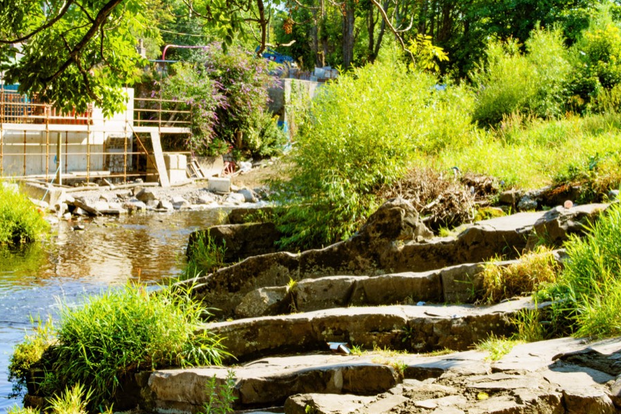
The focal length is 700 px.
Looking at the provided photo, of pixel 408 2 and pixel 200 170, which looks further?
pixel 408 2

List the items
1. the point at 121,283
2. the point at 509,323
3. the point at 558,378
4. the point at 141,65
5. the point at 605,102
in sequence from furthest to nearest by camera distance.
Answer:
the point at 605,102 → the point at 121,283 → the point at 141,65 → the point at 509,323 → the point at 558,378

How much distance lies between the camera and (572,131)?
40.3ft

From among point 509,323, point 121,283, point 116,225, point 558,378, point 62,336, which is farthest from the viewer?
point 116,225

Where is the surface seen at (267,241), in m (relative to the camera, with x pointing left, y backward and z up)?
(0.68, -10.92, -0.54)

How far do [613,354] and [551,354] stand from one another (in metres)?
0.40

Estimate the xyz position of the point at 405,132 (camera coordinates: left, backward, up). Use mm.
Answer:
(-1492, -11028, 1170)

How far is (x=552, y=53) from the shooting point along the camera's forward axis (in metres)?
17.9

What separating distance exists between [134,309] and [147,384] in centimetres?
82

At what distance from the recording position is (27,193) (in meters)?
20.1

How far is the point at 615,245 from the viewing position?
5.75 metres

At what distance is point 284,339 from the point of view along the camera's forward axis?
6.12m

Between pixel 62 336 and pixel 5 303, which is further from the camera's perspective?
pixel 5 303

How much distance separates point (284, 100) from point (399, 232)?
24.6 metres

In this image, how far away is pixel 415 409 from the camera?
11.5ft

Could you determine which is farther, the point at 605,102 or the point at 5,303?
the point at 605,102

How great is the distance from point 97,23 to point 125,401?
3.15 m

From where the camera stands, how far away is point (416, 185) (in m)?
9.97

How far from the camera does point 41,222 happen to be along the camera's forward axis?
1637 centimetres

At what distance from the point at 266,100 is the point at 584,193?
23.5 metres

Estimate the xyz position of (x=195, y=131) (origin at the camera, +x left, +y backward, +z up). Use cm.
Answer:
(482, -2891, 317)

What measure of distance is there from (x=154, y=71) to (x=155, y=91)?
1236 millimetres

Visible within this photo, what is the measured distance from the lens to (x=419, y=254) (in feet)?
25.0
